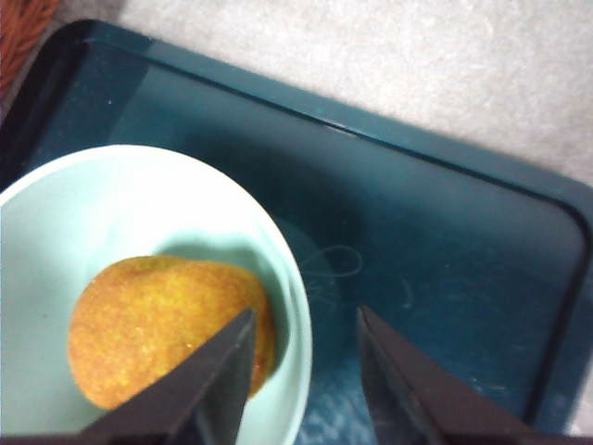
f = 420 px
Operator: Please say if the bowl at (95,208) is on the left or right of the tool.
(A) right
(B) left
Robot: B
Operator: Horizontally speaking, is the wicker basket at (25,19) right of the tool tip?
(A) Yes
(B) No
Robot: B
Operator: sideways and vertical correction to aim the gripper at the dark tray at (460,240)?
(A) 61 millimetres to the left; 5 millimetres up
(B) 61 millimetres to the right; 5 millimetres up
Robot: B
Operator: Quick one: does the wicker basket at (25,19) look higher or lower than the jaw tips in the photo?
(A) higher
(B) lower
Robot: A
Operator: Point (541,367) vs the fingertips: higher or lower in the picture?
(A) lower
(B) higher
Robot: A
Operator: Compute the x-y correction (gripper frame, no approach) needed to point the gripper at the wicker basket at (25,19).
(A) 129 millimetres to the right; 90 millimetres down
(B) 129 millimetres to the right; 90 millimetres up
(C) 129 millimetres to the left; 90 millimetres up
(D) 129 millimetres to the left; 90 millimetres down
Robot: C
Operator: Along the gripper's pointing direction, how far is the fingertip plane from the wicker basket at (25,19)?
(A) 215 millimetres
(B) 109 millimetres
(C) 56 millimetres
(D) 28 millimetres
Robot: B
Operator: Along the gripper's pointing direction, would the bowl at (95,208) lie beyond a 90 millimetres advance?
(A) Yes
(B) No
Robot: B
